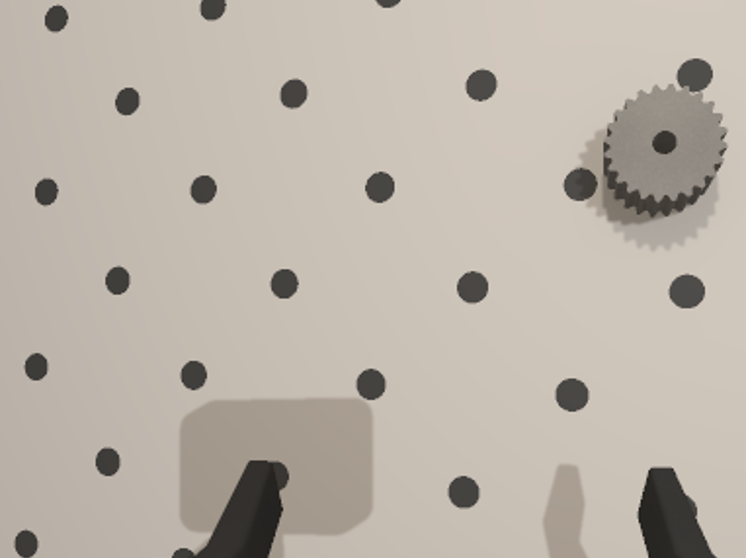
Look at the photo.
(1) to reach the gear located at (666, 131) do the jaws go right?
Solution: yes
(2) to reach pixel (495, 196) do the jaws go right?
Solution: yes
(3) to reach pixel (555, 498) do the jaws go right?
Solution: yes
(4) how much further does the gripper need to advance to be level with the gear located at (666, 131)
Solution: Something like 3.2 inches.
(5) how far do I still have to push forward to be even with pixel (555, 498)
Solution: Roughly 1.3 inches ahead of the tips.
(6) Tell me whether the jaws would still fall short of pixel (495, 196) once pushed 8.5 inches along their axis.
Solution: no
